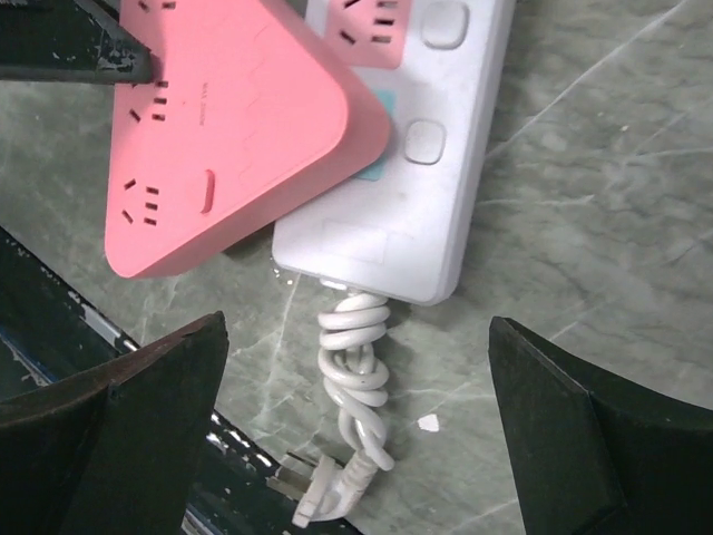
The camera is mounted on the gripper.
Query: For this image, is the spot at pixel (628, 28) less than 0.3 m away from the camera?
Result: Yes.
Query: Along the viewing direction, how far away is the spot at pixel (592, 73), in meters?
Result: Roughly 0.180 m from the viewpoint.
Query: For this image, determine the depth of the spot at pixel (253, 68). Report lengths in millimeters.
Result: It's about 165 mm away.
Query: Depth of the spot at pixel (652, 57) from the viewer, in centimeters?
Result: It's about 17.1 cm away.
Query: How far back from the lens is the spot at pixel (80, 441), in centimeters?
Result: It's about 7.9 cm away.
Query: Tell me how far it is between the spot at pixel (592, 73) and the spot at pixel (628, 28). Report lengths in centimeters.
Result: Looks like 1.9 cm.
